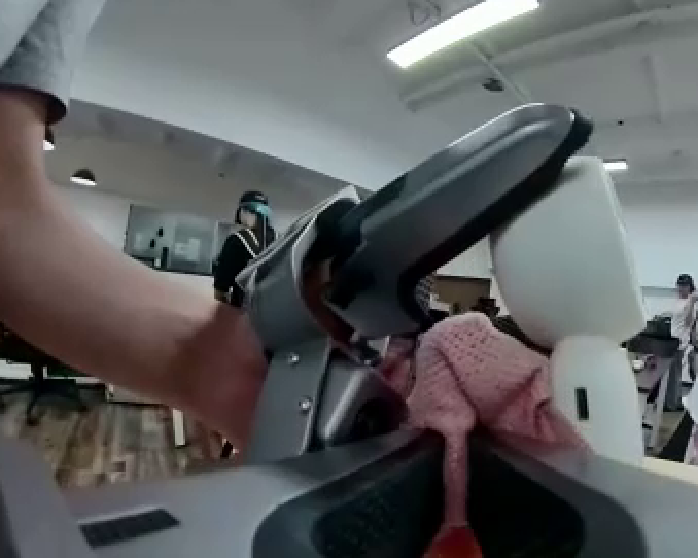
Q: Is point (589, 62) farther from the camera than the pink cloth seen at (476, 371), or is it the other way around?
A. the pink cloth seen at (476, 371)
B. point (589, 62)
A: B
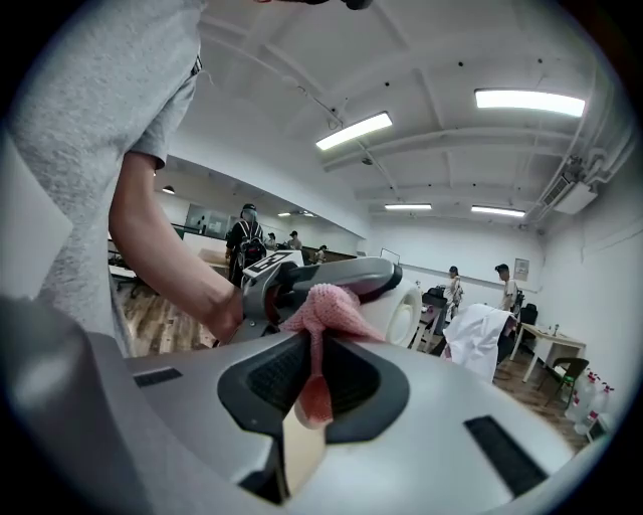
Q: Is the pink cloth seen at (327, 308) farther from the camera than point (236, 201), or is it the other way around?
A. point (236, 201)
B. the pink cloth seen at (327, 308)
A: A
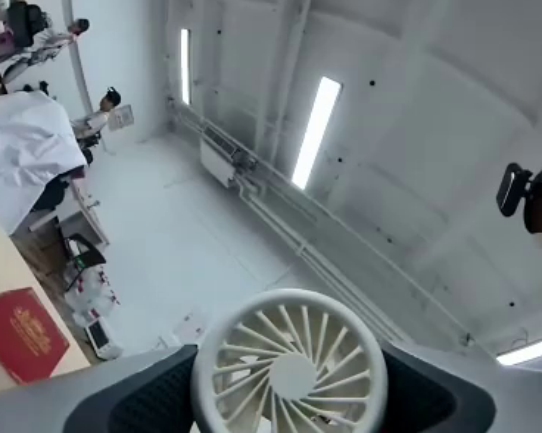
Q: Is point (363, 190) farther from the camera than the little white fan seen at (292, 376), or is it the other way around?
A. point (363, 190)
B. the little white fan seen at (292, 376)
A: A
